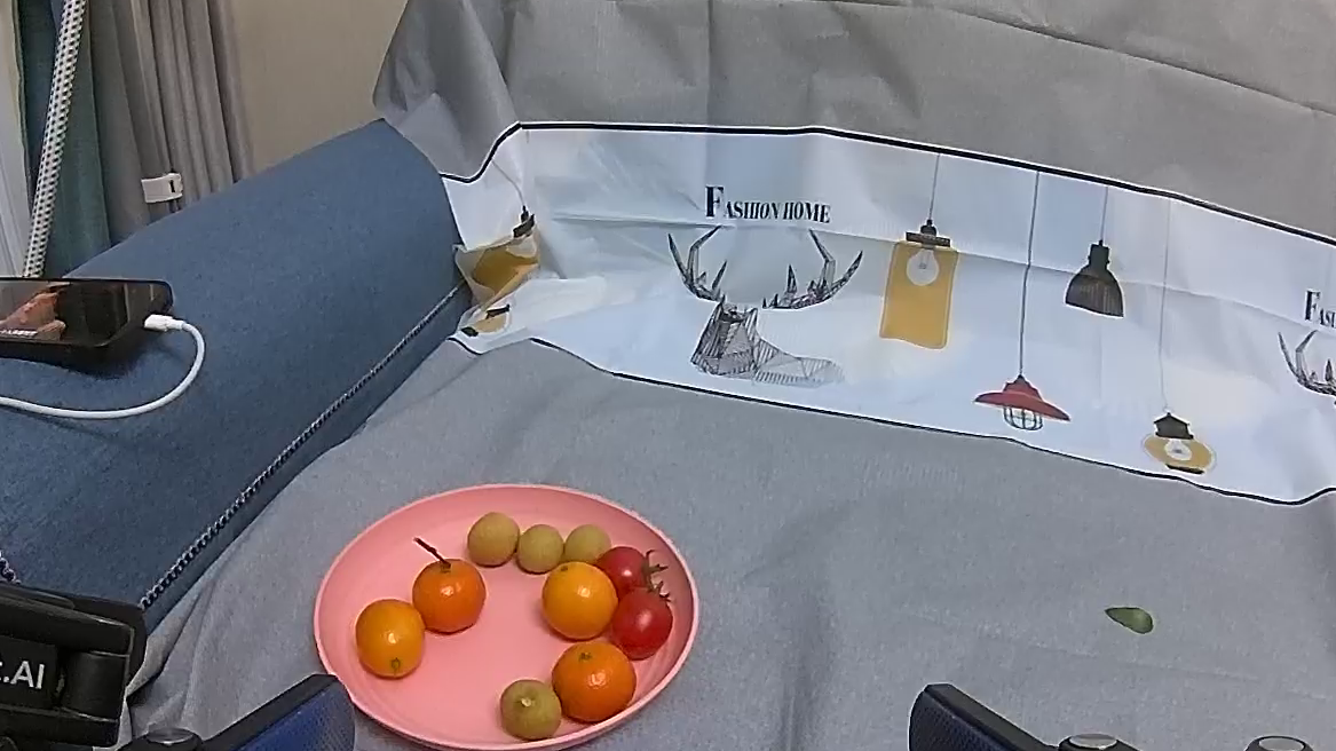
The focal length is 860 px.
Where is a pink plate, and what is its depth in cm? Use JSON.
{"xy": [447, 702], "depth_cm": 40.1}
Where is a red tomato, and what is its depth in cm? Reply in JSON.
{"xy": [643, 619], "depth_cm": 42.5}
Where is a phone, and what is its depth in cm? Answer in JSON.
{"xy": [78, 319], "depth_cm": 38.5}
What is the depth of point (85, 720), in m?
0.100
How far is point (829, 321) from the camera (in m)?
0.730
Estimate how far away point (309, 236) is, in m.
0.561
